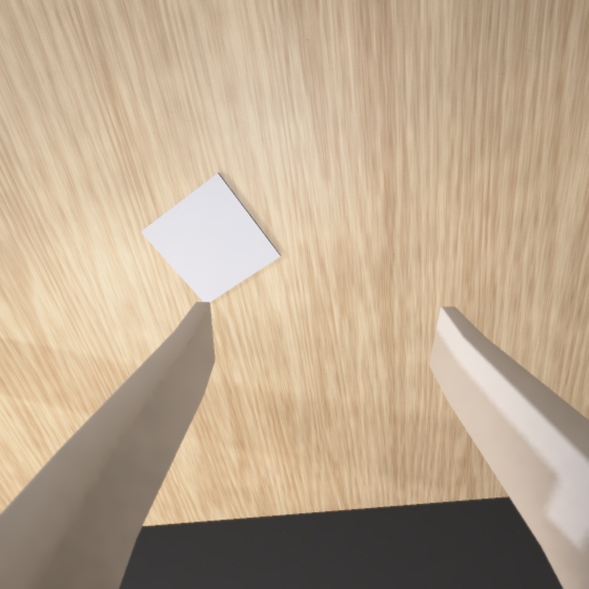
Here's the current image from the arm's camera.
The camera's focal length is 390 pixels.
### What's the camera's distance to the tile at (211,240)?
approximately 24.1 cm

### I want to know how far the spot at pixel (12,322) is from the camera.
approximately 27.4 cm

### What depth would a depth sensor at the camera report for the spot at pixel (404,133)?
approximately 21.4 cm

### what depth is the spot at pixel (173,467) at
approximately 34.0 cm

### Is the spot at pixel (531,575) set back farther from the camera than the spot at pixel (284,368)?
yes

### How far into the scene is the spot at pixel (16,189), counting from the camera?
approximately 23.2 cm

